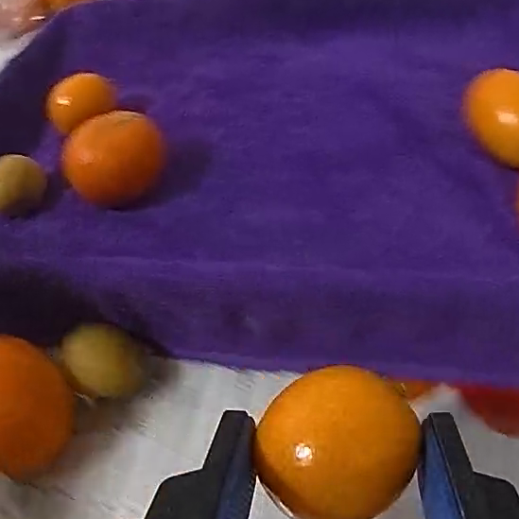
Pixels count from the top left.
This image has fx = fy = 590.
To guard the greenish fruit @ (14, 182) against a sideways collision with the small orange fruit @ (337, 447), on which side of the greenish fruit @ (14, 182) should a bumper go, left or right? -> Right
Scanning the photo from the right edge inward, does the small orange fruit @ (337, 447) show up earlier than the greenish fruit @ (14, 182)? -> Yes
